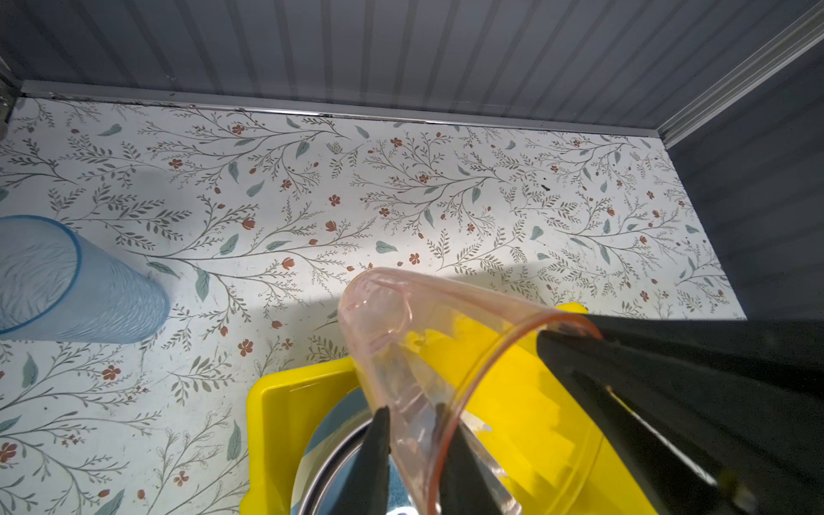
Q: find the forward offset of the blue tumbler at (x=73, y=295) from the fingertips along the approach axis
In centimetres, please. Reply in plain English.
A: 11.6 centimetres from the fingertips.
Q: how far sideways is the blue tumbler at (x=73, y=295) from the tool tip
In centimetres, please. Reply in plain English.
A: From here, 24.2 centimetres left.
